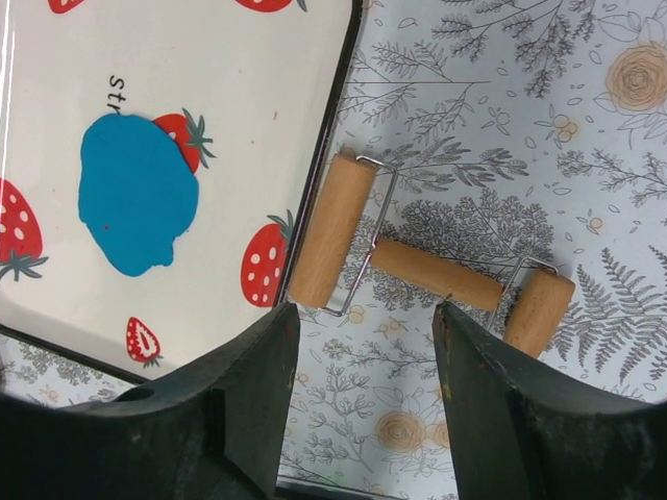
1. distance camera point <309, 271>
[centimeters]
That's 31.6 cm.
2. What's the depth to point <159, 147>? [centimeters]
Approximately 34.3 cm.
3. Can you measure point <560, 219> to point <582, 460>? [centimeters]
Close to 28.0 cm.
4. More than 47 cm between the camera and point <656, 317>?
no
